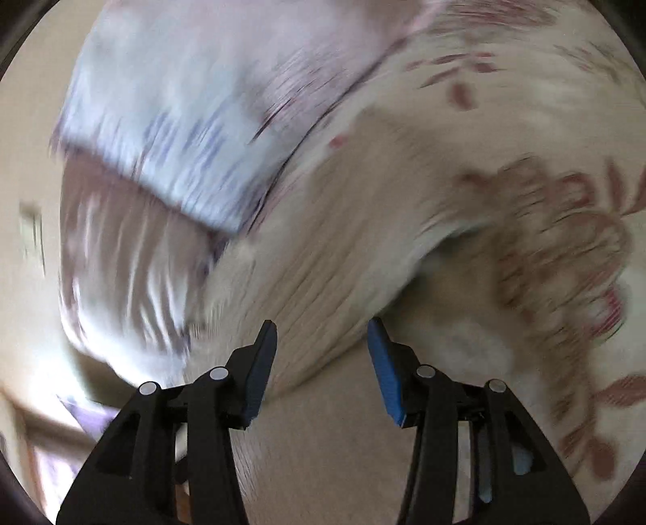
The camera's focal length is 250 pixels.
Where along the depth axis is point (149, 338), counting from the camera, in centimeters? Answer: ~33.7 centimeters
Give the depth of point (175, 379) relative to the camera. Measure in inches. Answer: ~17.9 inches
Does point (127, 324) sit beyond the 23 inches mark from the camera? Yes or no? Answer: no
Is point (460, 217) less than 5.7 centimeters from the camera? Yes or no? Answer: no
